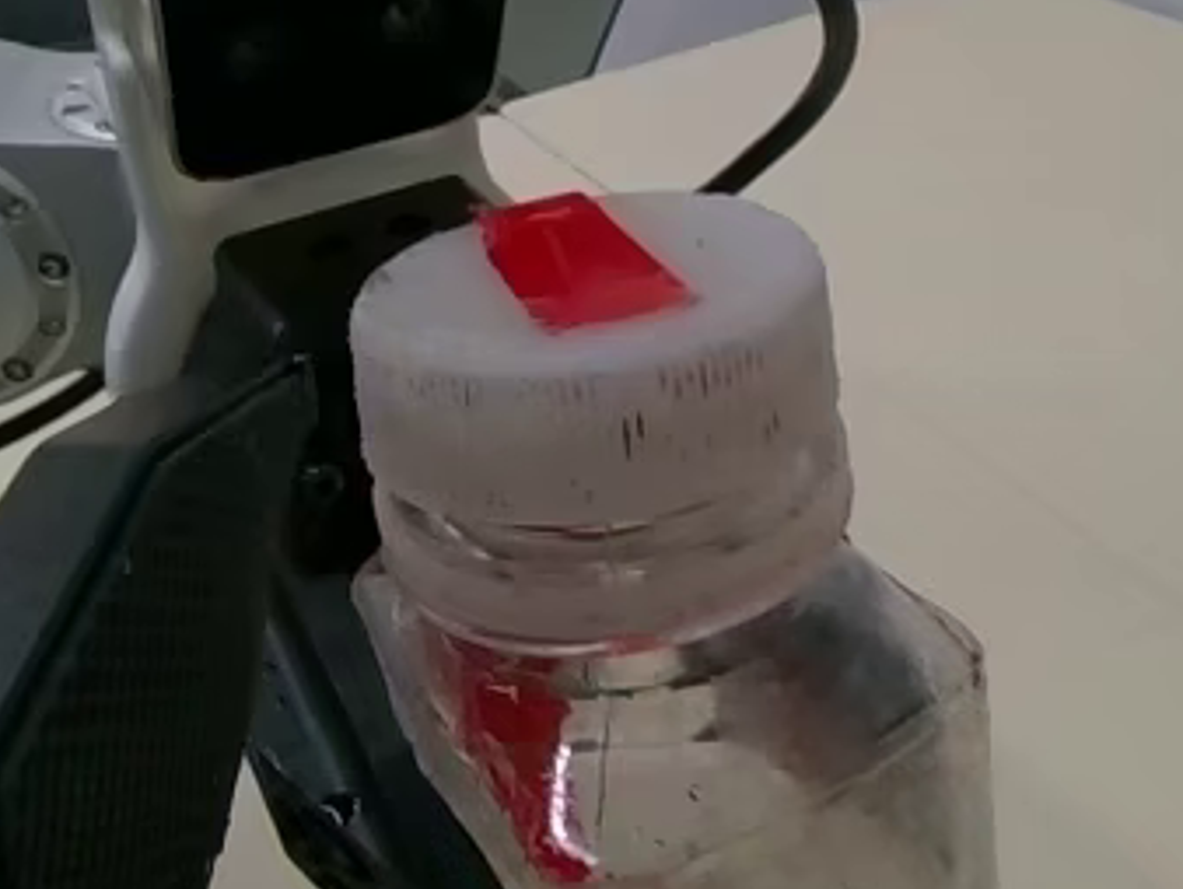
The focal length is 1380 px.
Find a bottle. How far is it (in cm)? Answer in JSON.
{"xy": [659, 372], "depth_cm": 10.1}
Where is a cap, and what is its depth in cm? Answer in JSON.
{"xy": [509, 407], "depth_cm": 10.1}
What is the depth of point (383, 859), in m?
0.126
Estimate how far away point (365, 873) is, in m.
0.127
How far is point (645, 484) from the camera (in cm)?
10.3
